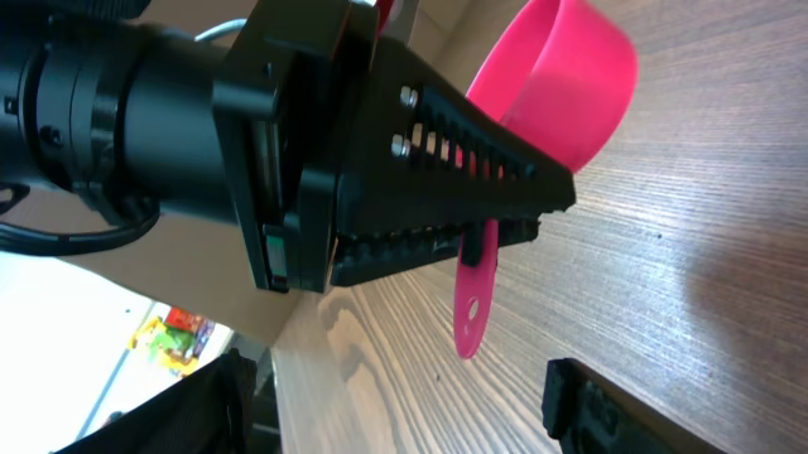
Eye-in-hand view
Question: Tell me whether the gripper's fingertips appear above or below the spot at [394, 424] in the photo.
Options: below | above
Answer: above

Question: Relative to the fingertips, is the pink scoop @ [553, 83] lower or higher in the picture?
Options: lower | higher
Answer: higher

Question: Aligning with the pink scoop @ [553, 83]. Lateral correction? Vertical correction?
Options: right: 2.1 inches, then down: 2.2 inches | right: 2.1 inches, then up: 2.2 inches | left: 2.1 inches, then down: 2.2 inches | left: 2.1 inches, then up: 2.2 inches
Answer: right: 2.1 inches, then up: 2.2 inches

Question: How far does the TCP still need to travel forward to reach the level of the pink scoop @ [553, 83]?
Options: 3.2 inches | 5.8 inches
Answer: 3.2 inches

